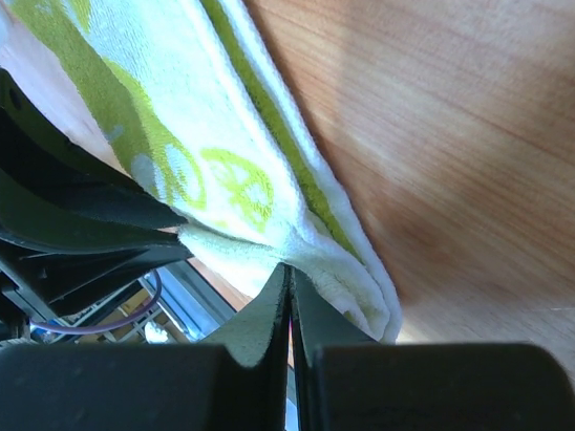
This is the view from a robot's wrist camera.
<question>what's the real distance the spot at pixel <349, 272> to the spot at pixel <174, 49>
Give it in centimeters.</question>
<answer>Around 7.2cm, point to point.</answer>
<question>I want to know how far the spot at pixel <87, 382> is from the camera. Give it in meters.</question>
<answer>Depth: 0.032m.</answer>
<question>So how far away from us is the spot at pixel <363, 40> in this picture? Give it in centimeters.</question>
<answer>Its depth is about 6.8cm.</answer>
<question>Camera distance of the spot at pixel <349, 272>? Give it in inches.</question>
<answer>The spot at pixel <349, 272> sits about 4.3in away.</answer>
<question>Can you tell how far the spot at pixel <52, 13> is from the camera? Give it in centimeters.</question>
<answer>Close to 14.0cm.</answer>
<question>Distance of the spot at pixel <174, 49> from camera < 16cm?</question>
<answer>Yep.</answer>
